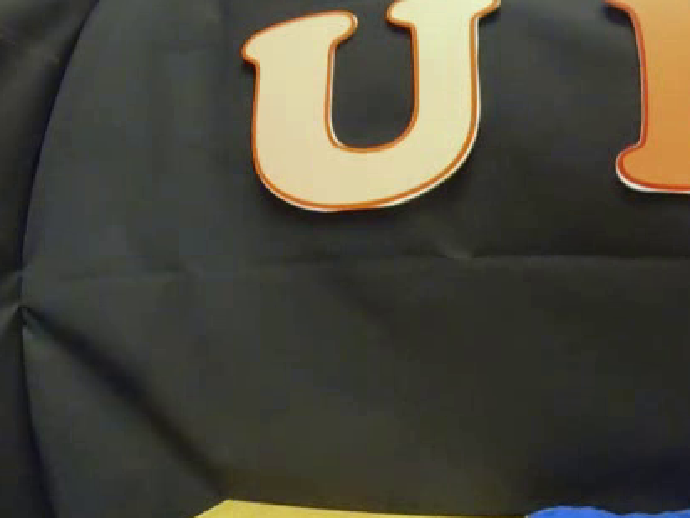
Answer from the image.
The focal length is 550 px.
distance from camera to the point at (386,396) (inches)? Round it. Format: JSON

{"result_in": 23}

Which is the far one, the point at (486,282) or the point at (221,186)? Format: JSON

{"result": "point at (221,186)"}

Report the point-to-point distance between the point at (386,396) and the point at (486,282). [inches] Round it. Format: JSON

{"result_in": 7}

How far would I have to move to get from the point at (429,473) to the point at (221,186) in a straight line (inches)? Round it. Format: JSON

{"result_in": 19}

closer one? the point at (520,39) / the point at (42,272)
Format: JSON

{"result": "point at (520,39)"}

